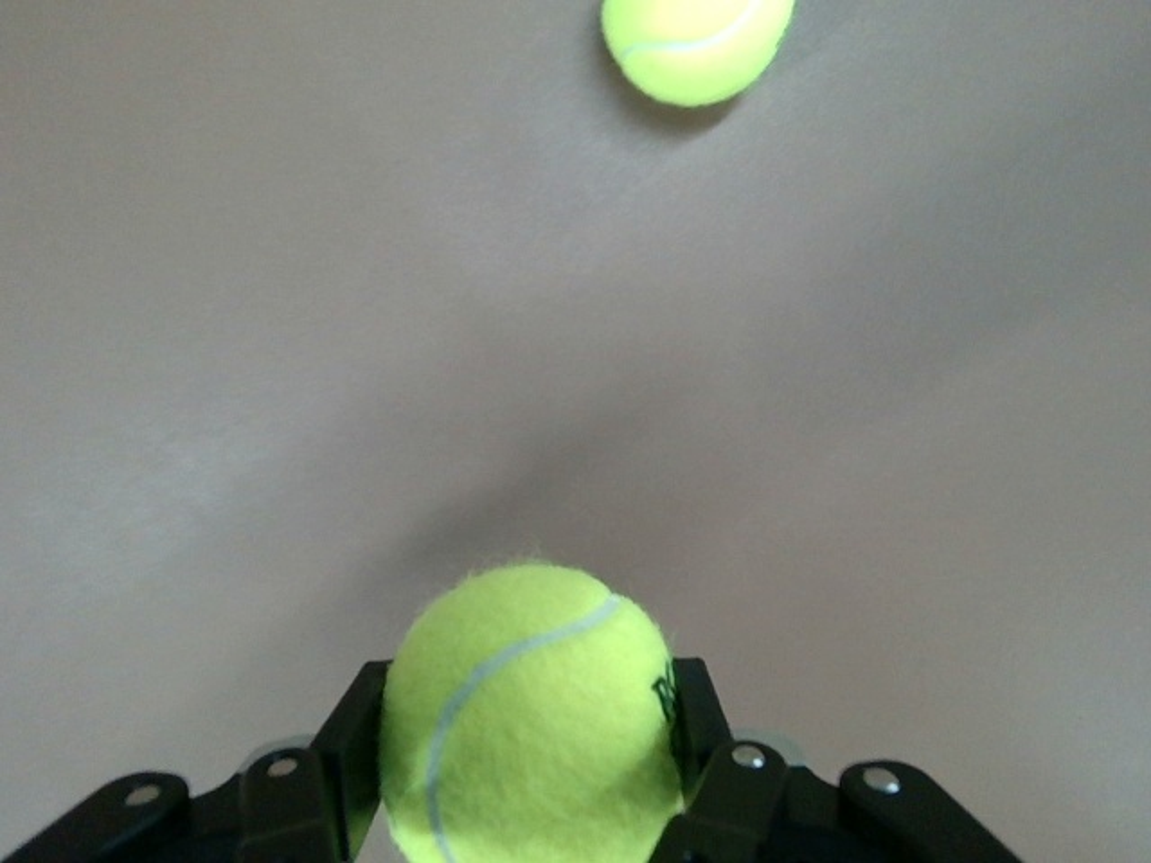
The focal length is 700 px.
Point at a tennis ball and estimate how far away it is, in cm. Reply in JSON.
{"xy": [526, 732], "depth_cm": 12.1}
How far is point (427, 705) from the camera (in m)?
0.127
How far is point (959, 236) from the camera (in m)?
0.290
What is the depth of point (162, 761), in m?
0.375
